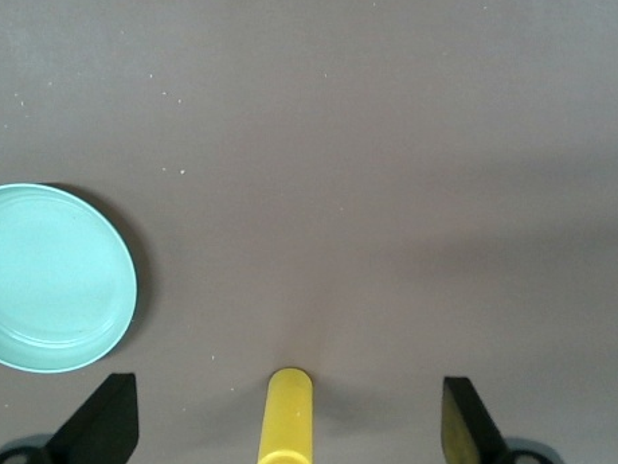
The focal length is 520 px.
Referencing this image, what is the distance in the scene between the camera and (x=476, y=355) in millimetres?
561

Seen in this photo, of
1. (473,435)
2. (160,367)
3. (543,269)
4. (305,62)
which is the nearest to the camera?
(473,435)

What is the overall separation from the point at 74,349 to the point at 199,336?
0.425 ft

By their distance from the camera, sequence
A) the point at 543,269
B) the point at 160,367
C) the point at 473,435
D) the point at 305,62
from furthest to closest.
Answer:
1. the point at 160,367
2. the point at 543,269
3. the point at 305,62
4. the point at 473,435

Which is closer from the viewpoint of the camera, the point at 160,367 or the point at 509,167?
the point at 509,167

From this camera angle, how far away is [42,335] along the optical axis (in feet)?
1.857

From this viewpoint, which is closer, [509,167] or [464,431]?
[464,431]

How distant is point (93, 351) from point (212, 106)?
28.1cm

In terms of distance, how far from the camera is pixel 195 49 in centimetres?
48.2

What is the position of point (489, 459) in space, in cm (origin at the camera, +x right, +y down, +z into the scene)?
(3.9, 4.9, 11.4)

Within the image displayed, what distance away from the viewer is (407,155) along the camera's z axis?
0.503m

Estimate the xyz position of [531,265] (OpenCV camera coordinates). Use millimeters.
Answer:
(230, 35, 530)

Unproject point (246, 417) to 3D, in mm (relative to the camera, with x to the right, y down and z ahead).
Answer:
(-69, 205, 593)

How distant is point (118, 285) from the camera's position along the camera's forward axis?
1.782 ft

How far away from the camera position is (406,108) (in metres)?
0.491

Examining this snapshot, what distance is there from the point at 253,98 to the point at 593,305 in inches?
16.24

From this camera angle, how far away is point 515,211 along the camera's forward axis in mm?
515

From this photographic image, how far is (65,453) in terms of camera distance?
4.64 inches

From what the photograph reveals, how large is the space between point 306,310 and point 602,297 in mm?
312

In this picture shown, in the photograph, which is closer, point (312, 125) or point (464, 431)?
point (464, 431)

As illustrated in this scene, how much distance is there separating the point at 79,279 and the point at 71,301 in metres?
0.028

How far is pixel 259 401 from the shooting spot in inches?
23.06

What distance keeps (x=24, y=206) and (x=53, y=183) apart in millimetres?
35
